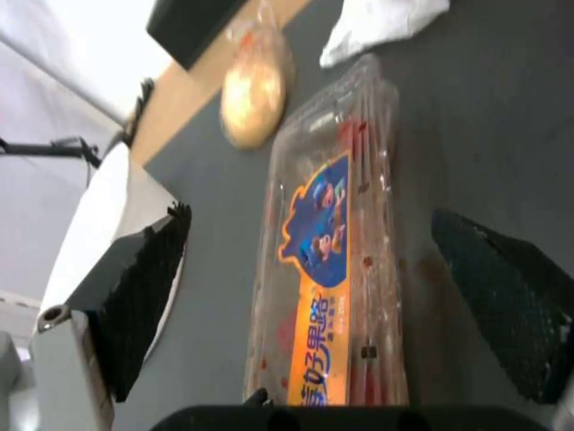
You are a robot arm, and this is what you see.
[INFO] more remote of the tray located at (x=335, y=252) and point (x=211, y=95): Point (x=211, y=95)
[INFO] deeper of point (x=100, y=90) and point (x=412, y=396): Point (x=100, y=90)
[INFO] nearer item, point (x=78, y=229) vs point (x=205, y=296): Point (x=205, y=296)
